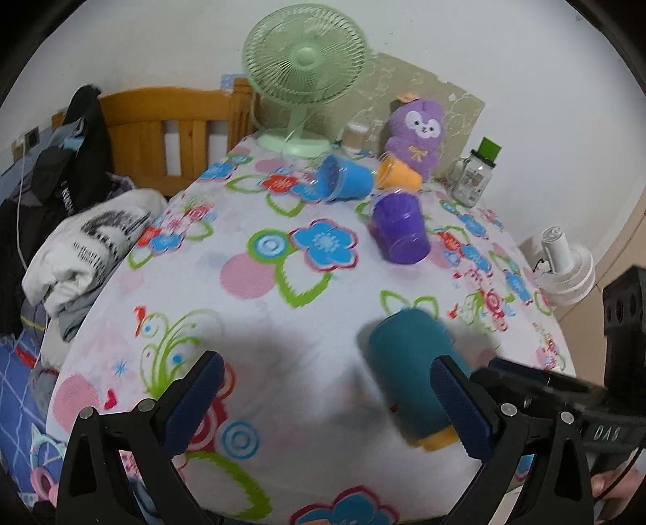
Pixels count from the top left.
To move the view from the green lid over to the blue cup @ (x=342, y=179), should the frame pan right or left?
=> left
Suppose the robot wants the green lid dead centre in its view. Should it rotate the camera left or right?
=> right
